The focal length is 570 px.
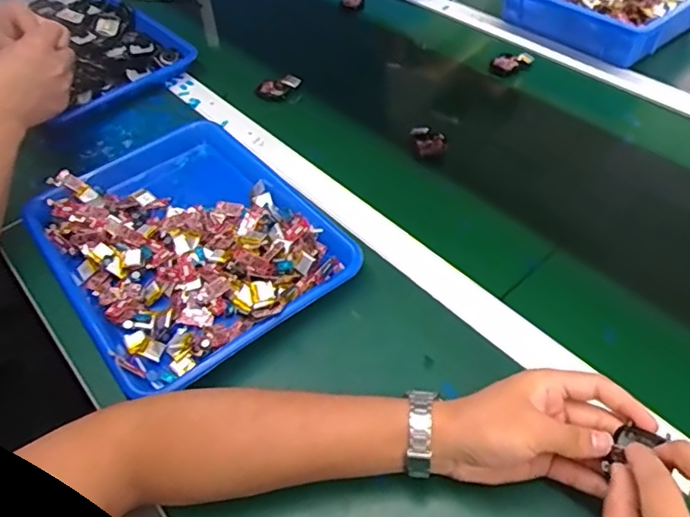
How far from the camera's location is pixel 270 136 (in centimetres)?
73.1

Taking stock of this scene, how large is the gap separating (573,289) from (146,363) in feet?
1.350

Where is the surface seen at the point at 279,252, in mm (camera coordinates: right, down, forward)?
(-62, -6, 545)

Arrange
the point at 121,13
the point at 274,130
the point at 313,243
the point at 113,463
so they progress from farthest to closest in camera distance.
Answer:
1. the point at 121,13
2. the point at 274,130
3. the point at 313,243
4. the point at 113,463

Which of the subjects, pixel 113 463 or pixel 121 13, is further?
pixel 121 13

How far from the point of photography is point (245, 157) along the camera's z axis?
711 mm

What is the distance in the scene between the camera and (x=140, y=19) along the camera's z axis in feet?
2.966

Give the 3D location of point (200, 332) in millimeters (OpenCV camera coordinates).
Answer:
(-133, 69, 526)

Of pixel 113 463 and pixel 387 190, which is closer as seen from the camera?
pixel 113 463

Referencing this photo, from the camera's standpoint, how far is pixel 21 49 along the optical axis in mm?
571

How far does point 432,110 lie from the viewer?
4.398 ft

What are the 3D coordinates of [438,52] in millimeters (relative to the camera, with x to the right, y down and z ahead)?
(199, -439, 1211)

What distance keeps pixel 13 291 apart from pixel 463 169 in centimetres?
110.6

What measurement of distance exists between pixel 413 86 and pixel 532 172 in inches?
16.69

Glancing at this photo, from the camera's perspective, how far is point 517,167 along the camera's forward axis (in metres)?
1.531

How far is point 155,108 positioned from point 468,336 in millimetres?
543

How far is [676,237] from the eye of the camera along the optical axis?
81.3 centimetres

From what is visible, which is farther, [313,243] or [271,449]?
[313,243]

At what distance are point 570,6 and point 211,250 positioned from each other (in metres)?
0.612

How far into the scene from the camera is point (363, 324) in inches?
20.76

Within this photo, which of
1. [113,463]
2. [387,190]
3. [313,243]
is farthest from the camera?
[387,190]

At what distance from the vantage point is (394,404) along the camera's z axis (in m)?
0.407

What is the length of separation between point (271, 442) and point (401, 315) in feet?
0.610
